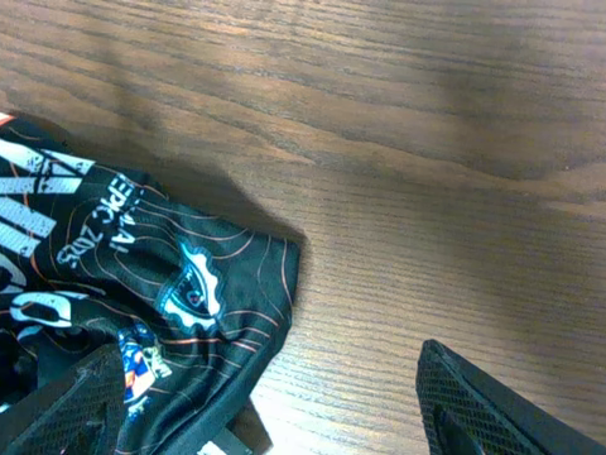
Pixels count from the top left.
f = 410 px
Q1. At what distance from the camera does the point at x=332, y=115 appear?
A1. 262mm

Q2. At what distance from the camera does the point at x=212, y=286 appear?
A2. 208mm

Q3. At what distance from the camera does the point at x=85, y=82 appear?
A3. 258mm

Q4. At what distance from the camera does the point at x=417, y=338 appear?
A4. 246mm

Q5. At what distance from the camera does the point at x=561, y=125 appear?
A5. 266mm

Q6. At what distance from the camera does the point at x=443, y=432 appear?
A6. 83mm

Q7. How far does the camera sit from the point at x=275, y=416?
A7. 236mm

